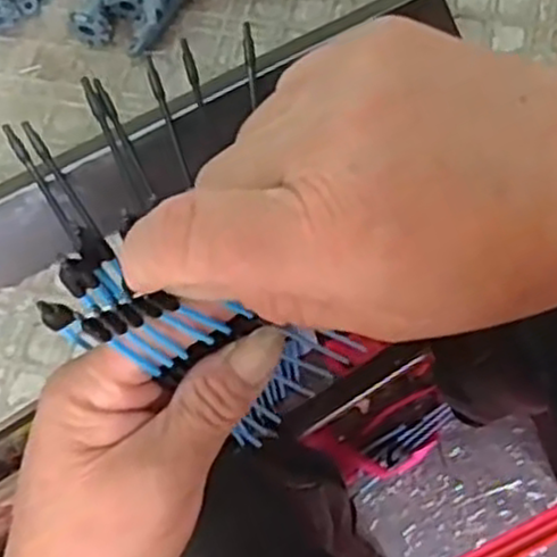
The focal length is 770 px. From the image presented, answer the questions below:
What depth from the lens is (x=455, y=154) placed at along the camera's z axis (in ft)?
0.54

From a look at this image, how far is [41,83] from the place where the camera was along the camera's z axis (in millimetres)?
397

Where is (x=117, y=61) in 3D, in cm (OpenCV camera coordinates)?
(-7.9, -10.9, 39.3)

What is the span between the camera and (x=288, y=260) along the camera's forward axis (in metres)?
0.17

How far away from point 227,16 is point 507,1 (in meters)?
0.14

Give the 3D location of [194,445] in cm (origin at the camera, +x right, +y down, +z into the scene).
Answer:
(-2.4, 5.0, 26.0)

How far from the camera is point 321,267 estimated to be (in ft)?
0.54

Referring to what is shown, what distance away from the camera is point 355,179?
15.9 centimetres

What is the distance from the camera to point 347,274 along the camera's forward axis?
164mm

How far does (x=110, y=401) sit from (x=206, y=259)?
10.4 centimetres

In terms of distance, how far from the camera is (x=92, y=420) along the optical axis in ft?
0.85

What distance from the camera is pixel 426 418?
1043mm

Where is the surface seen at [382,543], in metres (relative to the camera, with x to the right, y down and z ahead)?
(0.138, 0.329, 1.033)

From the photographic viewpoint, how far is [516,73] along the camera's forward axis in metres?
0.18

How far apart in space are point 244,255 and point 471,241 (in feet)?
0.16
